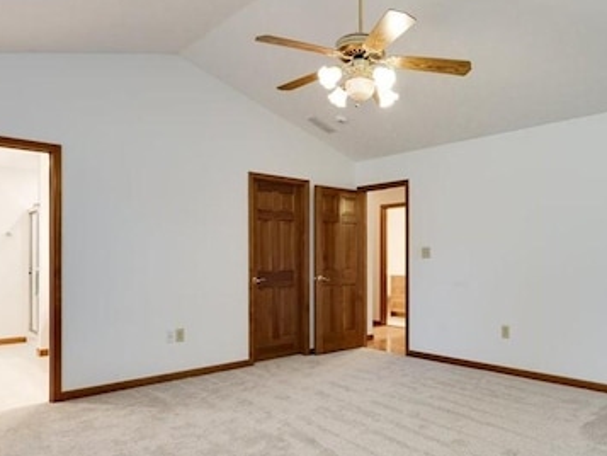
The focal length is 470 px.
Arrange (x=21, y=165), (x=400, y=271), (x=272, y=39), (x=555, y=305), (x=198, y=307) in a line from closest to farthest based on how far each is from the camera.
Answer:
(x=272, y=39) → (x=555, y=305) → (x=198, y=307) → (x=21, y=165) → (x=400, y=271)

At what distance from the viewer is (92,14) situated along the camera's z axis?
360cm

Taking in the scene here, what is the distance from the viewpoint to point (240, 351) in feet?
17.0

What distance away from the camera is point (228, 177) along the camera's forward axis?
523 cm

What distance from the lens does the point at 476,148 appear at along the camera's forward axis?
494cm

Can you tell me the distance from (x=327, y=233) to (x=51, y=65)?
126 inches

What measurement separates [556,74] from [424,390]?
2912 millimetres

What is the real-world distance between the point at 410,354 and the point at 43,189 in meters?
4.81

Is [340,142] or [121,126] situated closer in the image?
[121,126]

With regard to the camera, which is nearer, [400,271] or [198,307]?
[198,307]

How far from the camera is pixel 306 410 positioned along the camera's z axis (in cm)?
358

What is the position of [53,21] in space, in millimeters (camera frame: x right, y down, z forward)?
(-1671, -1400, 3595)

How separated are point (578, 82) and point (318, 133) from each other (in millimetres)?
2995

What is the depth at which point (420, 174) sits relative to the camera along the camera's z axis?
554 centimetres

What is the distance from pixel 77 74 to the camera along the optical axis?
4.45 meters

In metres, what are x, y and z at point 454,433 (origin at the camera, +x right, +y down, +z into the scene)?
(1.04, 1.40, 2.99)

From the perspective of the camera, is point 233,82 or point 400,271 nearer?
point 233,82

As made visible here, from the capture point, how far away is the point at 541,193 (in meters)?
4.33

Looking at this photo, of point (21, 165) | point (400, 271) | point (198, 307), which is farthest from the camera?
point (400, 271)

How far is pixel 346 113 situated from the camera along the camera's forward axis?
5182 mm

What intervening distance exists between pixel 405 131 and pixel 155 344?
341cm

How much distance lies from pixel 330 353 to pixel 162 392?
217 cm

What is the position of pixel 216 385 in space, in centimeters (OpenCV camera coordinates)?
(-78, 149, 445)
